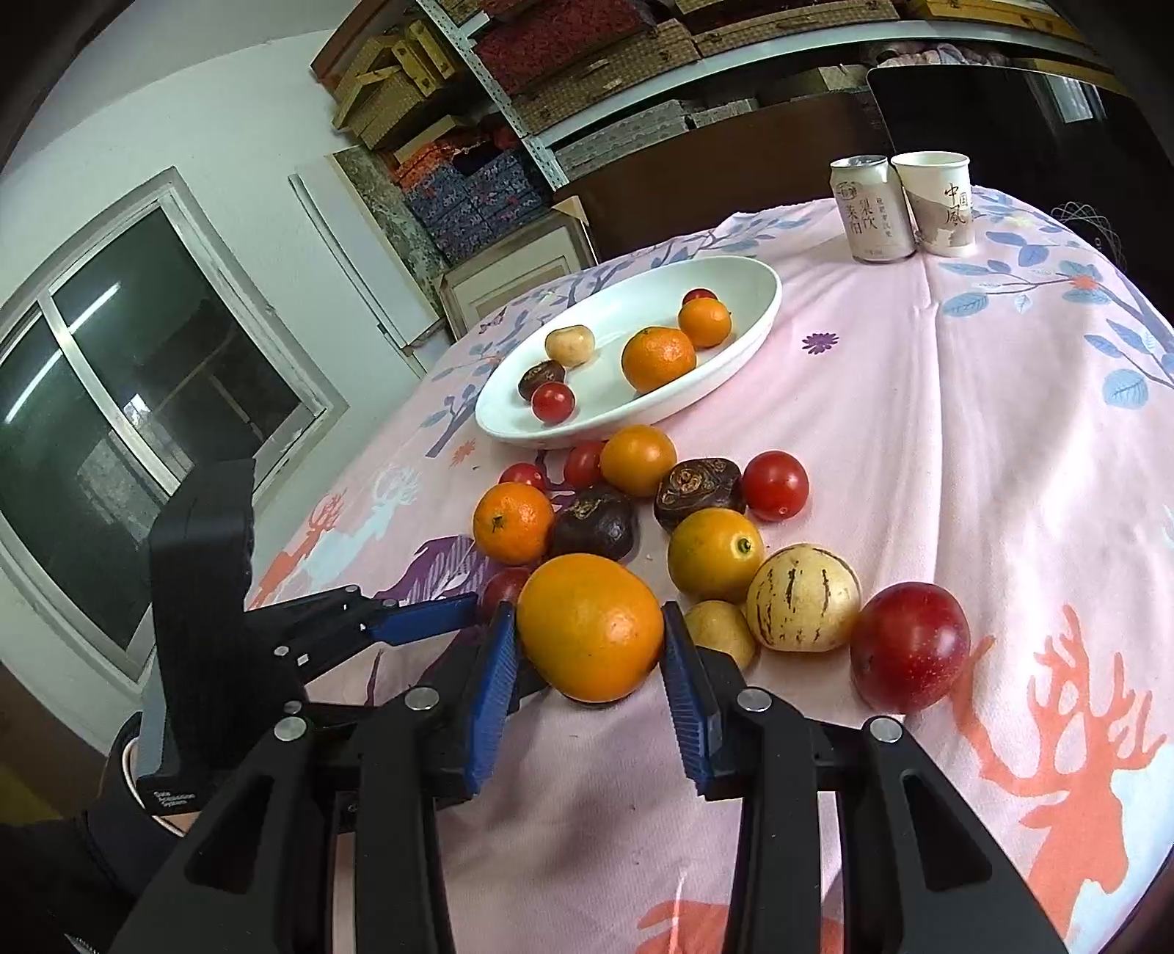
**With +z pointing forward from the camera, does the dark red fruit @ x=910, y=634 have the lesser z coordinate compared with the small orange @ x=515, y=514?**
Yes.

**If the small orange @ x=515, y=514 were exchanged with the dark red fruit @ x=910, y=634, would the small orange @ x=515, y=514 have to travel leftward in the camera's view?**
No.

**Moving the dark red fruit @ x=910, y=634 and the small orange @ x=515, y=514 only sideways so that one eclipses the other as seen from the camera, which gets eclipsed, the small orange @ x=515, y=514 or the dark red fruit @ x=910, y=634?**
The small orange.

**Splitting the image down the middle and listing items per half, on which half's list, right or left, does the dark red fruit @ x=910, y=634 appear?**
Right.

